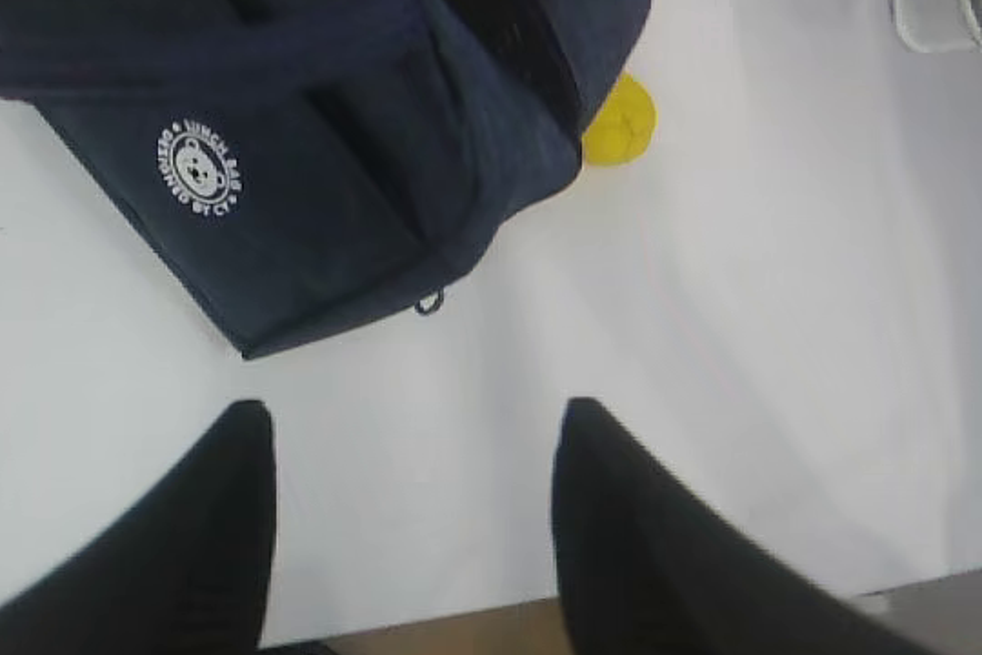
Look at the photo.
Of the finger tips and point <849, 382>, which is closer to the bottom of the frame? the finger tips
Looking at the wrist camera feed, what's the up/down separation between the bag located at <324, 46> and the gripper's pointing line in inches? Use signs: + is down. -1.3
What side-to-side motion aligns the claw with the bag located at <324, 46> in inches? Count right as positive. -1.0
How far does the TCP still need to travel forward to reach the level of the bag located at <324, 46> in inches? 5.9
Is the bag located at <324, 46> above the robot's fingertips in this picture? yes
